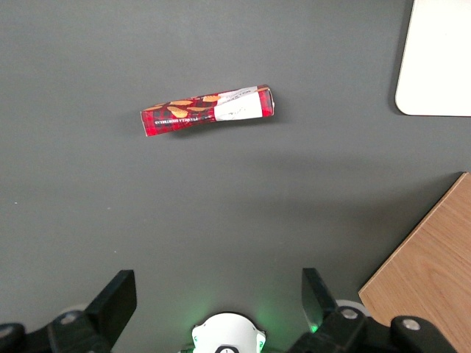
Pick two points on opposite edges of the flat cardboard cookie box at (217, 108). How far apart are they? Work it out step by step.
Physical size ~ 21.0 cm
Edge pixels: (142, 121), (272, 99)
Apparent size = sqrt((272 - 142)**2 + (121 - 99)**2) = 132 px
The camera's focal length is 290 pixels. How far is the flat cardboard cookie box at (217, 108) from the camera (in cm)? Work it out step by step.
Distance = focal length * physical size / apparent size = 290 * 21.0 / 132 = 46.1 cm
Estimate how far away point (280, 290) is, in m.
0.687
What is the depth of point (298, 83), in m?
0.529
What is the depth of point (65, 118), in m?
0.567
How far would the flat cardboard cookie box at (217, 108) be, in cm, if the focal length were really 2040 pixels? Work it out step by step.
Distance = focal length * physical size / apparent size = 2040 * 21.0 / 132 = 324.5 cm
